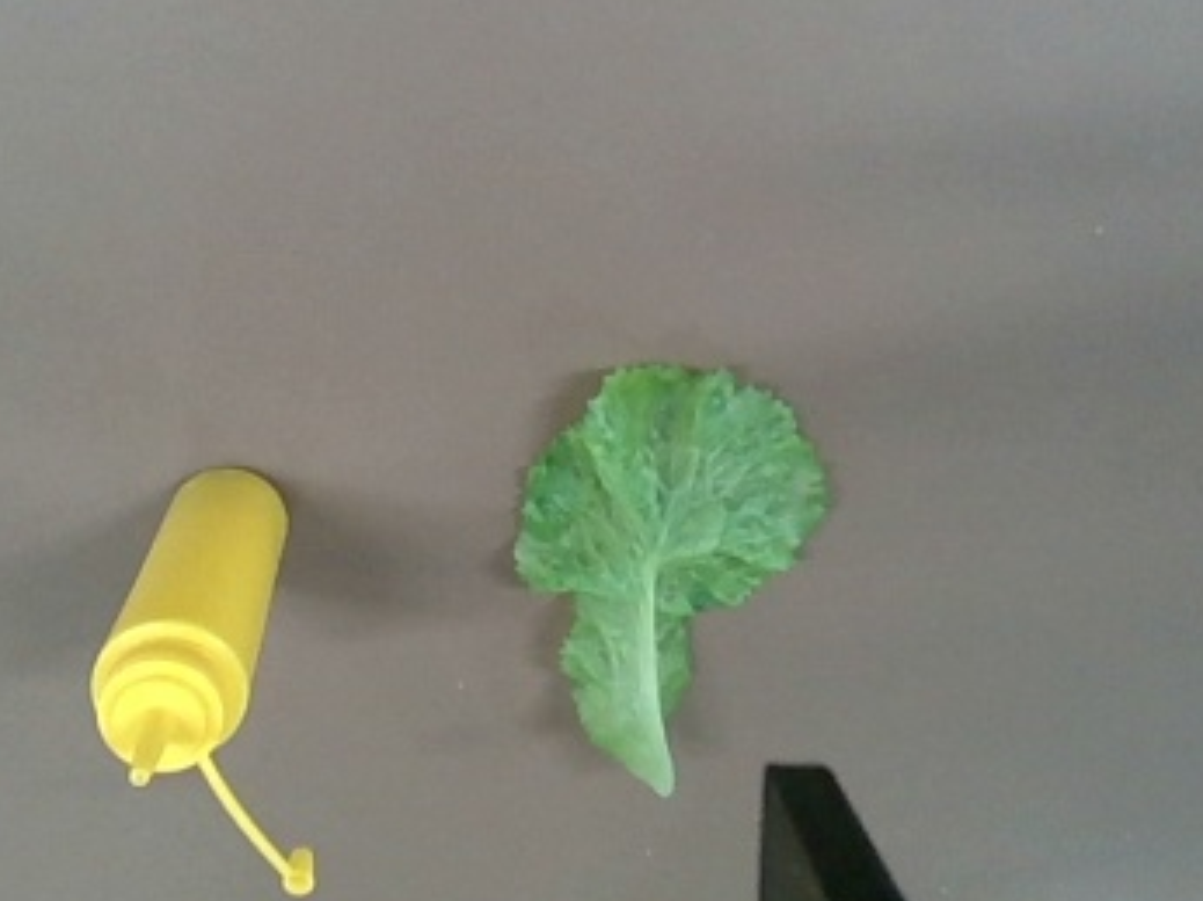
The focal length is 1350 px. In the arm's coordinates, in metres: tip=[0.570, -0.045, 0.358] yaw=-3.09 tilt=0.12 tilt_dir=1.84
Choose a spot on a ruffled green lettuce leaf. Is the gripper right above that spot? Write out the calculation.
Ruffled green lettuce leaf: at (672, 530)
Spot straight below the gripper: (404, 246)
Offset right in the image ≈ 0.101 m
Offset up in the image ≈ -0.111 m
Image right, in the arm's axes = (cos(yaw), sin(yaw)) = (cos(-3.09), sin(-3.09)) = (-0.999, -0.052)
Image up, in the arm's axes = (-sin(yaw), cos(yaw)) = (0.052, -0.999)
Move = offset right × image right + offset up × image up = 0.101 × (-0.999, -0.052) + (-0.111) × (0.052, -0.999) = (-0.107, 0.106) m
Target = tip + move = (0.570, -0.045) + (-0.107, 0.106) = (0.463, 0.061) m
Distance to move = √((-0.107)² + 0.106²) = 0.151 m
Lined up (within 0.02 m)? 0.151 ≥ 0.02, so no
